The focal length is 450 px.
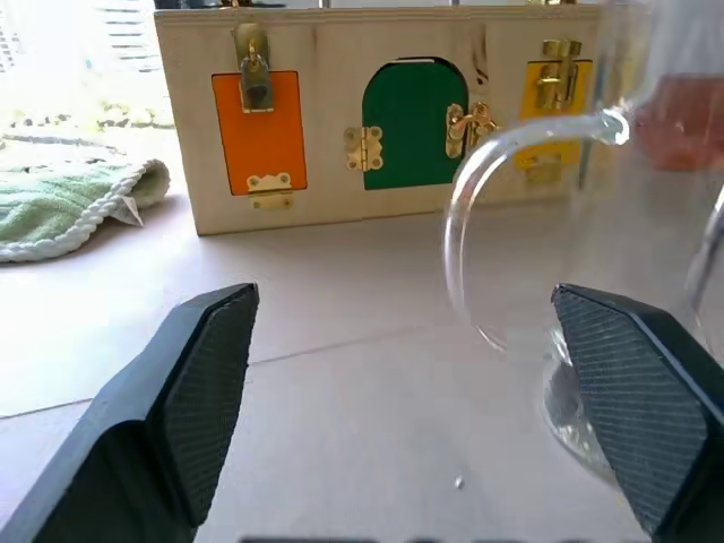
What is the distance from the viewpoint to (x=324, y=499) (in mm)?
119

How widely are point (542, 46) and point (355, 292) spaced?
20.4cm

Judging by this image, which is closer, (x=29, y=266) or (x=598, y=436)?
(x=598, y=436)

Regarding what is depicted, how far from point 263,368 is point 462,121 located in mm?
209

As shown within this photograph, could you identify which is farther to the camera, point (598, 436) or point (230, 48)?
point (230, 48)

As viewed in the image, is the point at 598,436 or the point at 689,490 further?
the point at 598,436

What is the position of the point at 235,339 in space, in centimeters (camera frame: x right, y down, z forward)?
(-2.5, 1.3, 8.8)

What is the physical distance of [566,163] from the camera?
0.322m

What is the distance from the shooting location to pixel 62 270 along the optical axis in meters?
0.256

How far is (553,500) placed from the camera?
0.377 ft

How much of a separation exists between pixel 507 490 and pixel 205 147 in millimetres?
238

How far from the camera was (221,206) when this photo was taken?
0.936 ft

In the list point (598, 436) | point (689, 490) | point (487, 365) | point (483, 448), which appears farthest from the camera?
point (487, 365)

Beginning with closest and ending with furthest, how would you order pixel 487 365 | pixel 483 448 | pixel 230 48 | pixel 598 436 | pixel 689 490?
pixel 689 490, pixel 598 436, pixel 483 448, pixel 487 365, pixel 230 48

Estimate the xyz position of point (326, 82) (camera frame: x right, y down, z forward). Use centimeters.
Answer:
(-2.1, -11.4, 26.4)

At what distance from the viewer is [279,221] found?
0.298 meters

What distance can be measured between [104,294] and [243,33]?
160 millimetres

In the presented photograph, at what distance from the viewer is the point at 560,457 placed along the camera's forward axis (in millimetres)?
127

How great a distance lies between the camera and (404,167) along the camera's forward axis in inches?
11.78

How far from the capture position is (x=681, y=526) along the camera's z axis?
0.210ft

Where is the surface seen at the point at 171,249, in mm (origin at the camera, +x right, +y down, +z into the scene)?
(-119, -16, 278)

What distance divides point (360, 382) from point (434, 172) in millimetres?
187

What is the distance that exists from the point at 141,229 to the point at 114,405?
0.279 meters
